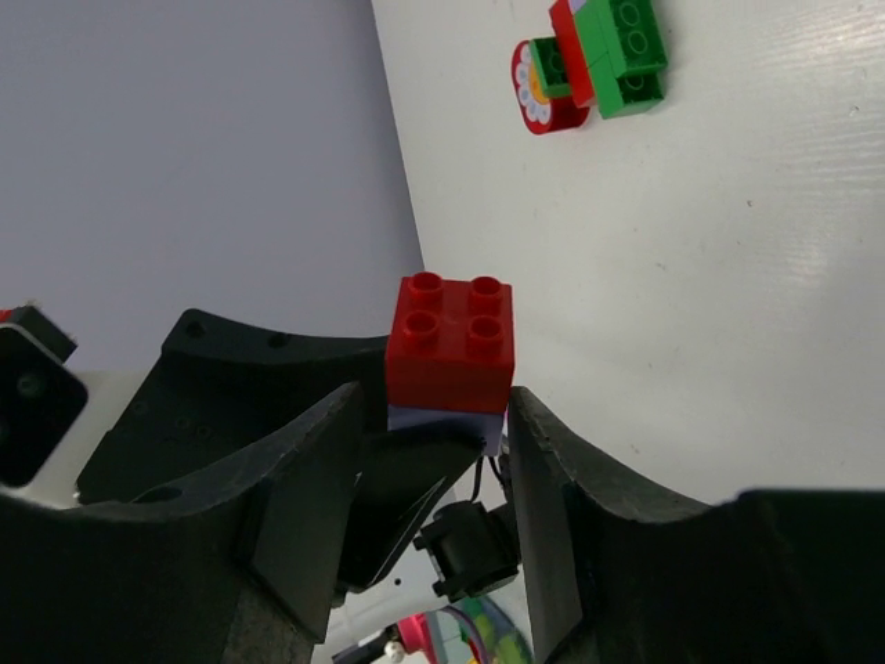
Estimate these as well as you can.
The small green lego at 545,49 is the target; the vertical direction the red lego at 450,360 needs to travel in the image is up.
The small green lego at 545,49 is out of line with the gripper, and to fix that it must be moved in the image to the left.
the depth move for the small green lego at 545,49 to reach the red lego at 450,360, relative to the camera, is closer
